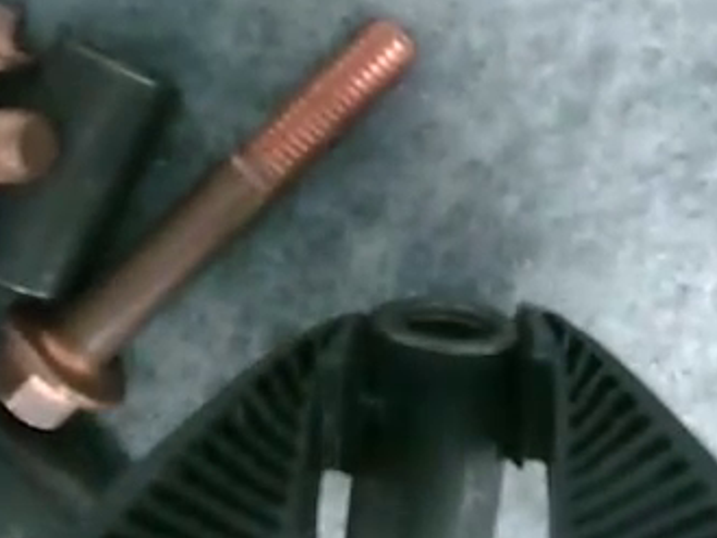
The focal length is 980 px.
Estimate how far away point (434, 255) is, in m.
0.139
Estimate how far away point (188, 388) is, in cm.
14.1
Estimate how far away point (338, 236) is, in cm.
14.0
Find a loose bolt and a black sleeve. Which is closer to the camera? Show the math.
Loose bolt: pixel (205, 210), depth ≈ 13.4 cm
Black sleeve: pixel (423, 471), depth ≈ 11.2 cm
Depths: 11.2 < 13.4
Answer: black sleeve
